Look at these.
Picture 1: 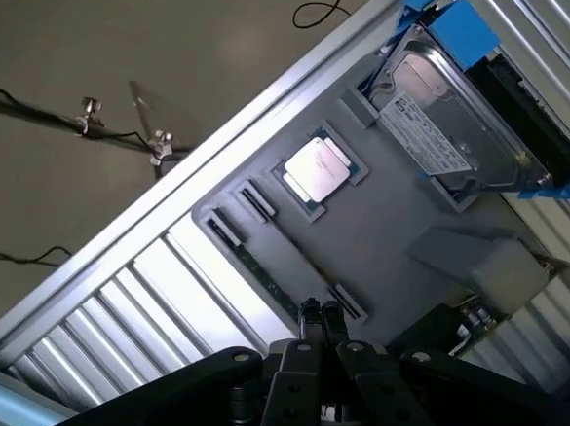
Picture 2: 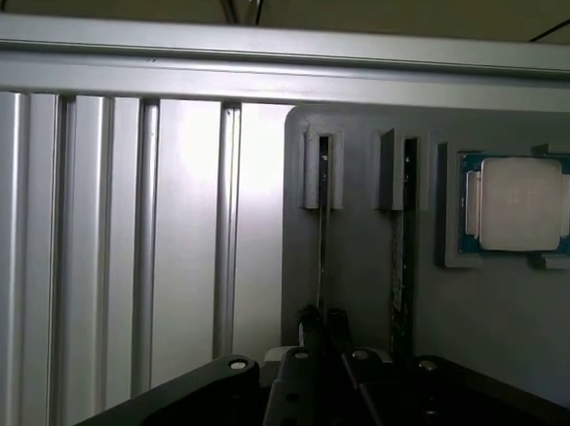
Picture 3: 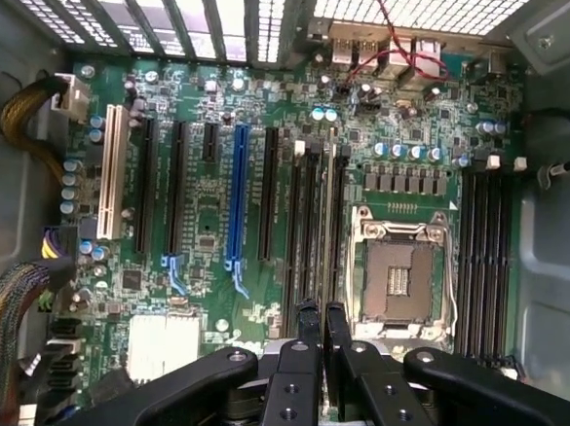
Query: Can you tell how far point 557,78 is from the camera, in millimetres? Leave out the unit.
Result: 245
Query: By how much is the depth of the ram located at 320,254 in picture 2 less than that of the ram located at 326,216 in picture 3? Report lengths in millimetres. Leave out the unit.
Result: 85
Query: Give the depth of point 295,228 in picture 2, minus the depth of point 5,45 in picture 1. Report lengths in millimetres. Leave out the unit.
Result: -1018
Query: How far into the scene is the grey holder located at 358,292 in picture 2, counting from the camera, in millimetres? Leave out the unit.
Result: 182
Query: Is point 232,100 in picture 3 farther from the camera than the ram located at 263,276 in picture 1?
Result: no
